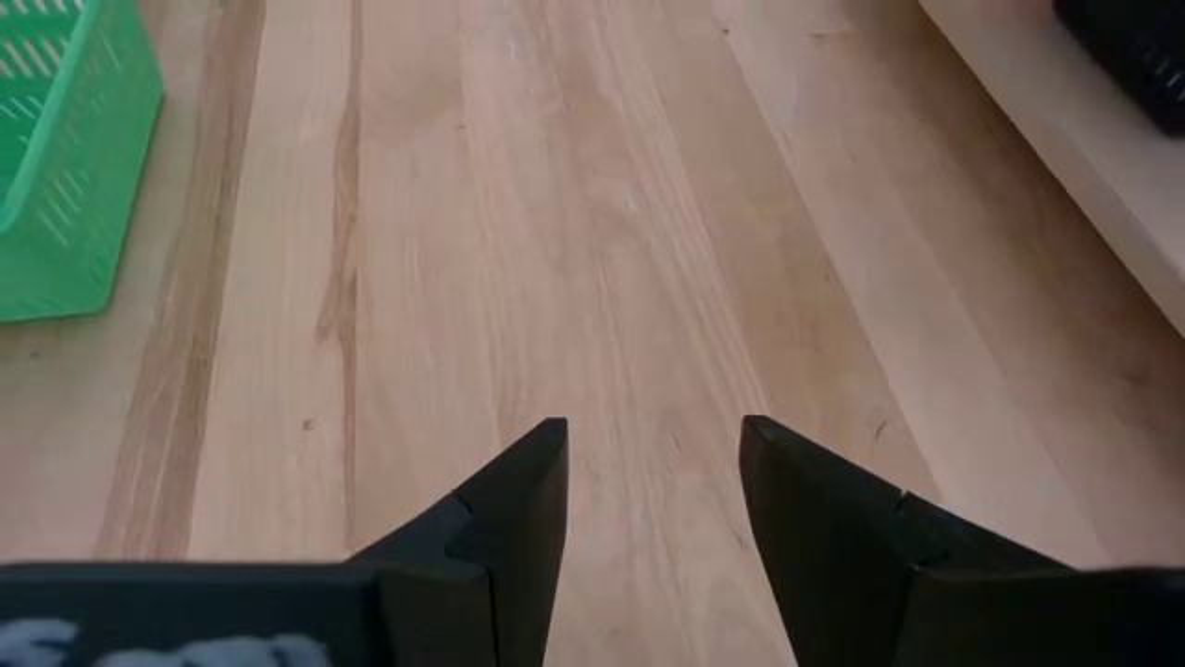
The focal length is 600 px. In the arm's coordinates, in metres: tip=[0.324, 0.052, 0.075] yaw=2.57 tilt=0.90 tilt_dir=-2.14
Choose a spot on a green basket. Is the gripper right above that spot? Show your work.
Green basket: at (65, 156)
Spot straight below the gripper: (626, 544)
Offset right in the image ≈ -0.182 m
Offset up in the image ≈ 0.108 m
Image right, in the arm's axes = (cos(yaw), sin(yaw)) = (cos(2.57), sin(2.57)) = (-0.841, 0.541)
Image up, in the arm's axes = (-sin(yaw), cos(yaw)) = (-0.541, -0.841)
Move = offset right * image right + offset up * image up = -0.182 * (-0.841, 0.541) + 0.108 * (-0.541, -0.841) = (0.095, -0.189) m
Goal = tip + move = (0.324, 0.052) + (0.095, -0.189) = (0.419, -0.137) m
Length of the move = sqrt(0.095^2 + (-0.189)^2) = 0.212 m
Lined up (within 0.02 m)? 0.212 >= 0.02, so no
